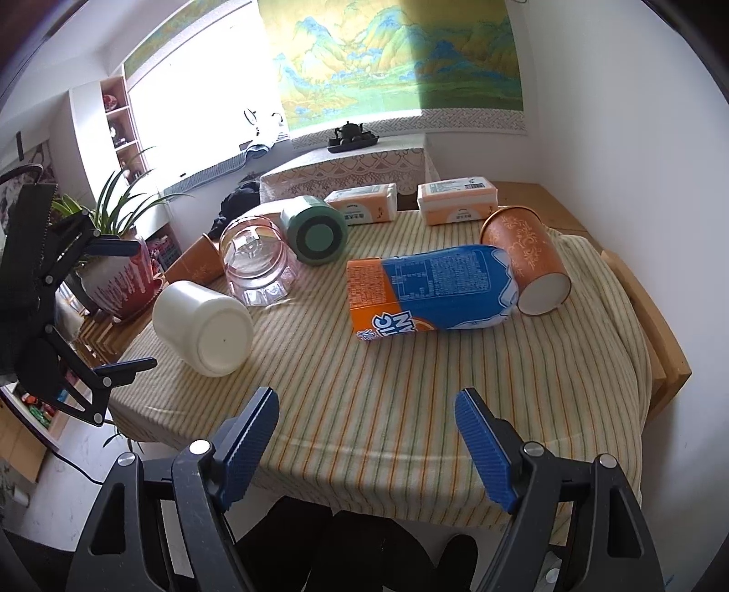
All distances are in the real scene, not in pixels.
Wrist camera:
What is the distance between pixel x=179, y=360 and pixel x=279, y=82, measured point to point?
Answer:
1.892 meters
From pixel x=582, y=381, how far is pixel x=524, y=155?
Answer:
1.781 meters
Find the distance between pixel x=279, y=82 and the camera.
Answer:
1.279 meters
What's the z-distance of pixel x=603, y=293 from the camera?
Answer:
0.238 meters
